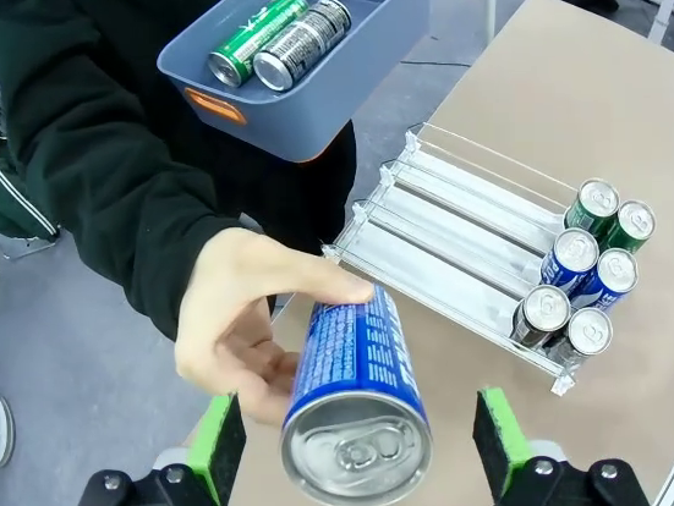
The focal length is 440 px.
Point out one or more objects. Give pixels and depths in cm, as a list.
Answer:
- green can (255,39): 43.4 cm
- blue beverage can (356,412): 14.7 cm
- dispenser lanes (456,241): 60.7 cm
- dark can (303,42): 41.6 cm

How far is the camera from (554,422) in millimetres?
486

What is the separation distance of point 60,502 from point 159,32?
6.421 ft

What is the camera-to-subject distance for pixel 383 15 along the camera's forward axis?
37.1 cm

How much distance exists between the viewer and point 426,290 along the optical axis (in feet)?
1.93

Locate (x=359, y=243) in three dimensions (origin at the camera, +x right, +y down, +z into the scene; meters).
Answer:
(0.032, -0.013, 0.639)

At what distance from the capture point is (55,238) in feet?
6.10

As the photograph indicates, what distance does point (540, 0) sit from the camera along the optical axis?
78.7 centimetres

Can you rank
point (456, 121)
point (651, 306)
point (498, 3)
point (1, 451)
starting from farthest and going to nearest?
point (498, 3) > point (1, 451) > point (456, 121) > point (651, 306)

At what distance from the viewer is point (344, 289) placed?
21.4cm

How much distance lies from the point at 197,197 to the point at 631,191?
0.63 meters

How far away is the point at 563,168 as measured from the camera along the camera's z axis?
61.9 centimetres

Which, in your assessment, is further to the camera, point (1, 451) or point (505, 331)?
point (1, 451)

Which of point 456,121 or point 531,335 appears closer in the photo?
point 531,335

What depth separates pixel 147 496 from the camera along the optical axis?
0.277ft

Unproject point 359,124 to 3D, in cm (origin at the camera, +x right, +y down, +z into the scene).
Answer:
(9.5, -57.6, 190.7)

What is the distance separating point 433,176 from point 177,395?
4.409 ft

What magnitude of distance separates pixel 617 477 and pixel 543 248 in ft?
1.78
